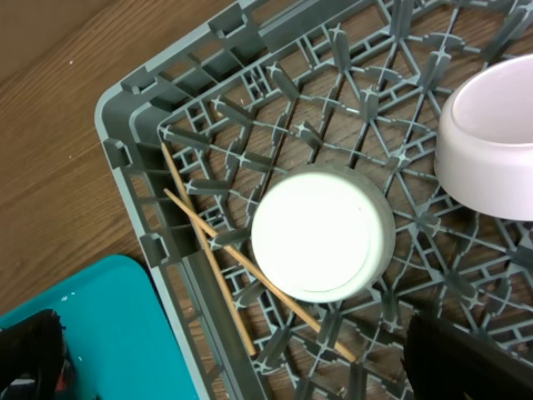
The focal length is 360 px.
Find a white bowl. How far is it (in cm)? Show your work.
Location: (514, 140)
Opposite edges: (513, 59), (513, 219)
Size in the image = 219 - 59 = 160 px
Physical size ≈ 10.1 cm
Depth = focal length × physical size / size in the image = 360 × 10.1 / 160 = 22.7 cm
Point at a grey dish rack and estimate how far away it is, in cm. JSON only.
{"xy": [307, 81], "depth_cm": 35.9}
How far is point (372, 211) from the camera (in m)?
0.25
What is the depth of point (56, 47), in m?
0.49
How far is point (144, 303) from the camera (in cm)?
43.2
